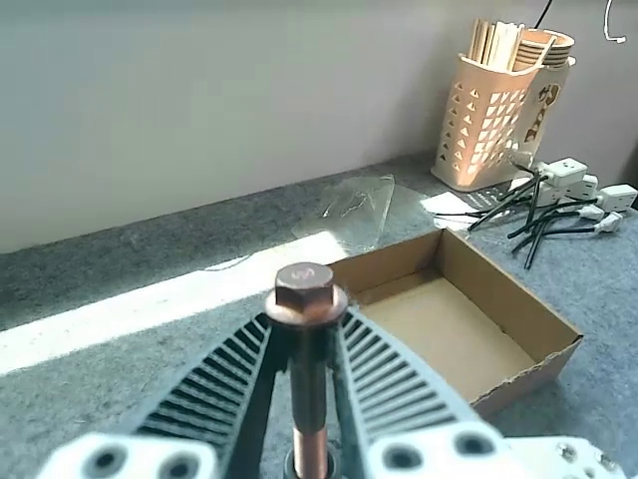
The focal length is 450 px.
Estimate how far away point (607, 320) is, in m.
0.421
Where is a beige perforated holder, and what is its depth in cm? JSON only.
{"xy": [485, 99], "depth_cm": 52.6}
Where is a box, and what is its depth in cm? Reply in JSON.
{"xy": [496, 343], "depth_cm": 38.5}
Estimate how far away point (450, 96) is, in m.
0.572
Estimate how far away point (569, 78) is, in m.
0.721
